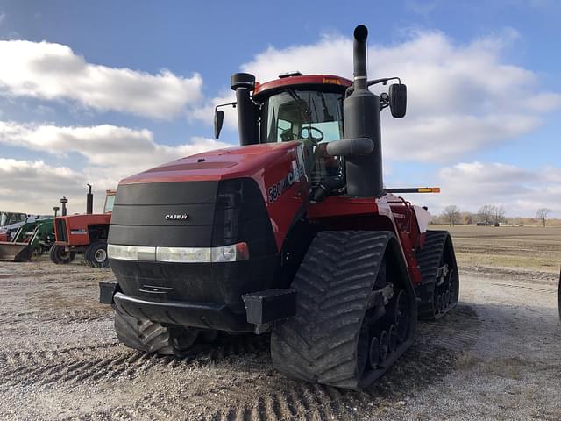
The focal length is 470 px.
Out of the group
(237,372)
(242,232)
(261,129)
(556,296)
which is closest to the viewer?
(242,232)

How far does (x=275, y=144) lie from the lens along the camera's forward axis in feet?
14.8

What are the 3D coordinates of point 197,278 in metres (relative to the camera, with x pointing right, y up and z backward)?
(-0.61, -0.50, -3.47)

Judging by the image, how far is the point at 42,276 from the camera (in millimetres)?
11992

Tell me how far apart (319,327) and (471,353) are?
246 cm

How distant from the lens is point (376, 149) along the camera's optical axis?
445cm

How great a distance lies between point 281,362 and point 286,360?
0.15 ft

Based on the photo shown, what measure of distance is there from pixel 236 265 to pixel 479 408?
2.14m

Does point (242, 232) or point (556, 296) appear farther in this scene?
point (556, 296)

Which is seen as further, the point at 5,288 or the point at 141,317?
the point at 5,288

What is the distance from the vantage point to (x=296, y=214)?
407 centimetres

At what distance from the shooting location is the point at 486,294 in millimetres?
9352

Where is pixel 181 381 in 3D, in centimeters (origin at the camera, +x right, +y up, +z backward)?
(-86, -148, -407)

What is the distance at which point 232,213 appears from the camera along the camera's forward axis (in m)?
3.46

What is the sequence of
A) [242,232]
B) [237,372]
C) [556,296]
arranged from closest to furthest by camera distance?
[242,232], [237,372], [556,296]

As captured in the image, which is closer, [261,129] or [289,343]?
[289,343]

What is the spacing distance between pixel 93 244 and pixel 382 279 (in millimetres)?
12069

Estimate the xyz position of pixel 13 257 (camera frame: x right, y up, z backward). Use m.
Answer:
(-9.02, -1.58, -15.92)

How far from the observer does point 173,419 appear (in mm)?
3320

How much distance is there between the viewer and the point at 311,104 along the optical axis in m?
5.14

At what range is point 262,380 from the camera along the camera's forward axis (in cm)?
407

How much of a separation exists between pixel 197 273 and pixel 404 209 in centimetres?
332

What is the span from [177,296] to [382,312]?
5.92 feet
